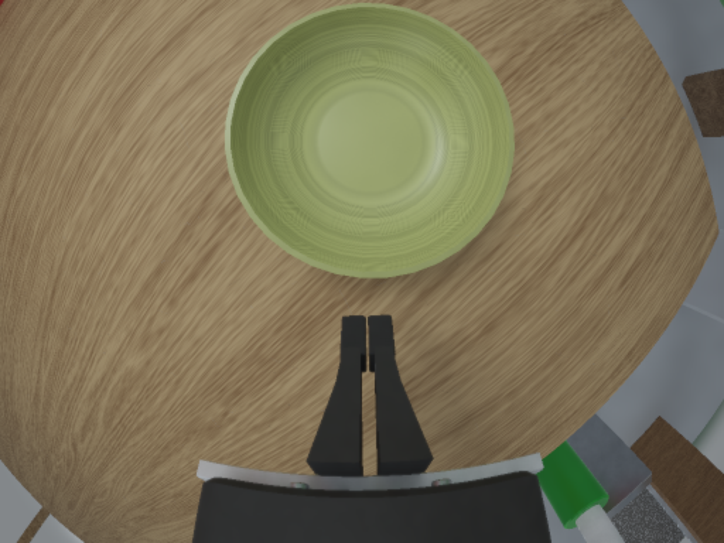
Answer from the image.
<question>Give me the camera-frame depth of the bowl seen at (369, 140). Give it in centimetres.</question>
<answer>The bowl seen at (369, 140) sits about 15.9 centimetres away.</answer>
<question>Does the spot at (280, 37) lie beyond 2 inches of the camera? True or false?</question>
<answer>true</answer>
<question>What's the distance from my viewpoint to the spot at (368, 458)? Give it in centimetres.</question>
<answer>Approximately 22.0 centimetres.</answer>
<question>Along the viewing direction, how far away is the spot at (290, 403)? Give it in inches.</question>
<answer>8.0 inches or so.</answer>
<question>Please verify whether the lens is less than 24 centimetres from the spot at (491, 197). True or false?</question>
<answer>true</answer>
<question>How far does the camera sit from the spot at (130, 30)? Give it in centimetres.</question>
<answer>Roughly 12.9 centimetres from the viewpoint.</answer>
